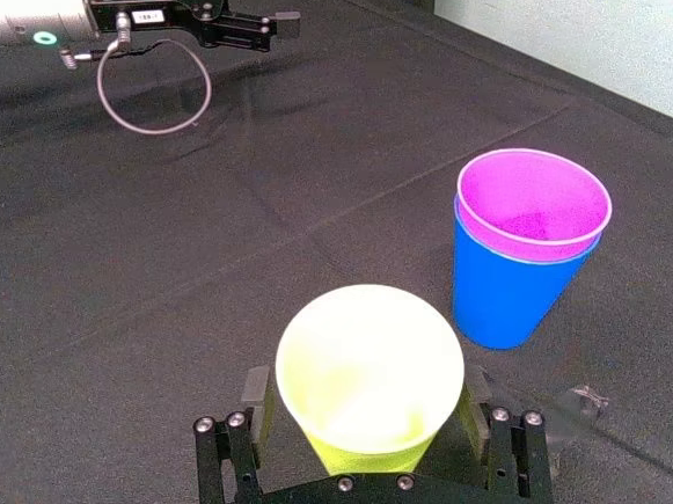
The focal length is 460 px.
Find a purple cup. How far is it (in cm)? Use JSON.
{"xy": [532, 203], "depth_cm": 23.4}
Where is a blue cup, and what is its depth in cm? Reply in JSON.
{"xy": [504, 294], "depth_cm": 20.6}
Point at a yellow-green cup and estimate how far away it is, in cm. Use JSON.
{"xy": [370, 359], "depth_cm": 18.1}
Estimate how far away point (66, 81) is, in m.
0.51
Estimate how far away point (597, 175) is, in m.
0.35
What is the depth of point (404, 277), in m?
0.29
